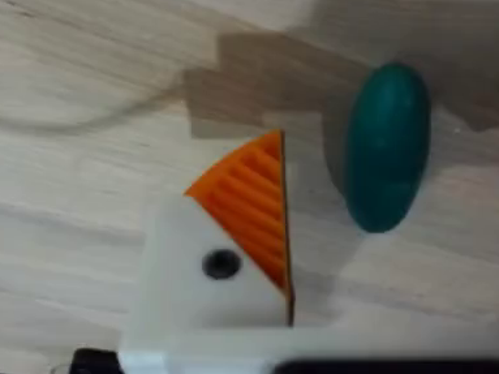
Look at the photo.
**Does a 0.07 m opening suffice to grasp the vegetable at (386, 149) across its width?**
yes

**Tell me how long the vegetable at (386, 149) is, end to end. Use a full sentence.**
Physically, the vegetable at (386, 149) is about 0.069 m in length.

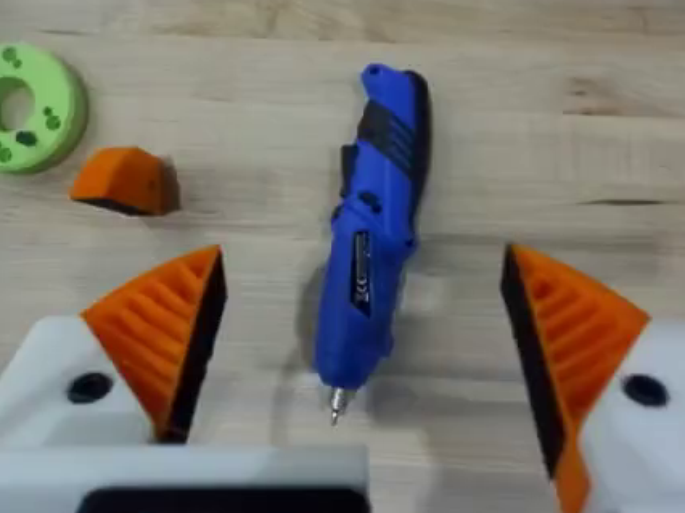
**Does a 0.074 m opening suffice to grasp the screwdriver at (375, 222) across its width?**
yes

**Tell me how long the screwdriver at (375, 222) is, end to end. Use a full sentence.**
Physically, the screwdriver at (375, 222) is about 0.223 m in length.

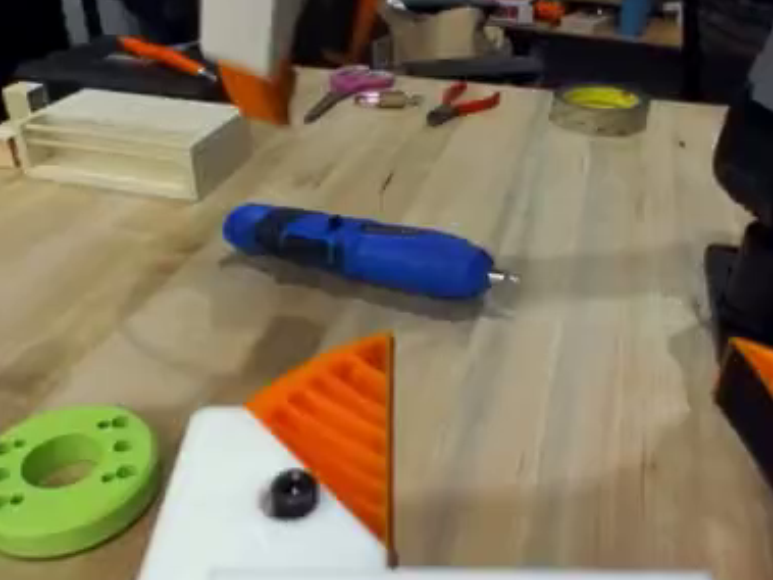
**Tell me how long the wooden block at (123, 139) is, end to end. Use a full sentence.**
Physically, the wooden block at (123, 139) is about 0.211 m in length.

